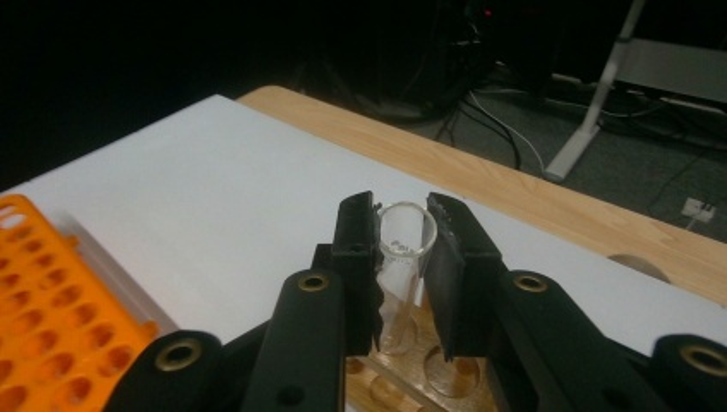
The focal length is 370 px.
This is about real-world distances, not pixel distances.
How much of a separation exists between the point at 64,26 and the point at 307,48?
843 millimetres

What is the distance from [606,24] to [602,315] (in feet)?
6.21

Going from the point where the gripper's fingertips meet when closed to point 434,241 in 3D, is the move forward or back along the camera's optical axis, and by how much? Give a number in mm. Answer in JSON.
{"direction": "back", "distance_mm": 25}

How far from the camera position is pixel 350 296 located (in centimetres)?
7.8

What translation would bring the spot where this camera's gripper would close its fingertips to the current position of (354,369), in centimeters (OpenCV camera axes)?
(-1.4, 9.2, 11.0)

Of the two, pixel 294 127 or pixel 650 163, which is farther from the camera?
pixel 650 163

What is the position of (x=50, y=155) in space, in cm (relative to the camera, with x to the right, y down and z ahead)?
(-76.7, -12.3, 90.7)

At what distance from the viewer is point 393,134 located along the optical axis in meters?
0.48

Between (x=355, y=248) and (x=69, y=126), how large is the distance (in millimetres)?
1138

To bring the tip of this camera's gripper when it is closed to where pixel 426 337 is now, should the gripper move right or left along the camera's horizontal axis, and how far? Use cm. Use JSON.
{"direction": "right", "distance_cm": 1.9}

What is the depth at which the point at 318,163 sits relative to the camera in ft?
1.35

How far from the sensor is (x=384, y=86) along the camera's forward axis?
1.56 metres

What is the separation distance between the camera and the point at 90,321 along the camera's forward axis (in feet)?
0.73

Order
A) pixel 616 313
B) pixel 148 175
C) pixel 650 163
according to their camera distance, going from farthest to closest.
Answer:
pixel 650 163, pixel 148 175, pixel 616 313

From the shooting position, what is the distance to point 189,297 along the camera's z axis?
0.29 m

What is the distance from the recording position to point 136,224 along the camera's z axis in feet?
1.16

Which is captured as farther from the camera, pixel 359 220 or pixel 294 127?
pixel 294 127

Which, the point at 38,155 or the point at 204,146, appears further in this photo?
the point at 38,155

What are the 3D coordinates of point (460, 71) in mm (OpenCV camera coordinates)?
(447, -615, 1707)

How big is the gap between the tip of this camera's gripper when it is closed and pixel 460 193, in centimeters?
29.9

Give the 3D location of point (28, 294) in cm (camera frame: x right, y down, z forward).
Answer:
(-21.5, 5.7, 23.8)

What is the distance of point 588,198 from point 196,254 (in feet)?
1.26

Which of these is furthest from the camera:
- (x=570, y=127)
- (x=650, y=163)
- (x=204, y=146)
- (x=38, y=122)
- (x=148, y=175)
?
(x=570, y=127)

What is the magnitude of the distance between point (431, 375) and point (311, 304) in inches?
4.27

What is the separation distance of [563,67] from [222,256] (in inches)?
81.68

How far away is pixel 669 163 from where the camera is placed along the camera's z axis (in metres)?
1.39

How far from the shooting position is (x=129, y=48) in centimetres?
99.8
